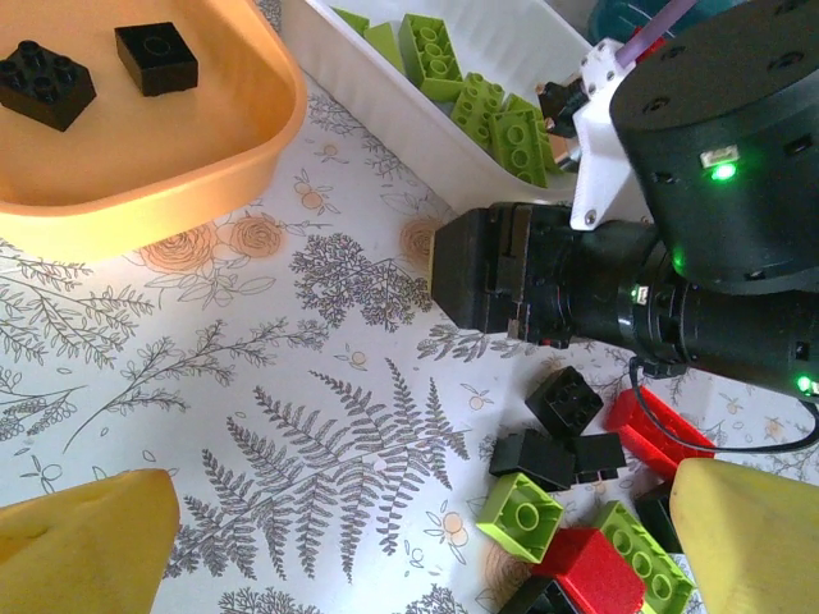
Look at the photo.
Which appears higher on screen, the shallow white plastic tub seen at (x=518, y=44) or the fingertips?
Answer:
the shallow white plastic tub seen at (x=518, y=44)
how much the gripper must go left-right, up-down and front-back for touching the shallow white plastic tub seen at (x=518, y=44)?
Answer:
right: 7.8 cm, up: 8.8 cm, forward: 36.5 cm
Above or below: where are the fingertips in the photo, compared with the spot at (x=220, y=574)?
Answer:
above
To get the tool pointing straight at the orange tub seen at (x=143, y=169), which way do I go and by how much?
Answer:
left: 15.0 cm, up: 2.2 cm
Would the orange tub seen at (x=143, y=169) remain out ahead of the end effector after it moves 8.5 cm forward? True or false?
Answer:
true
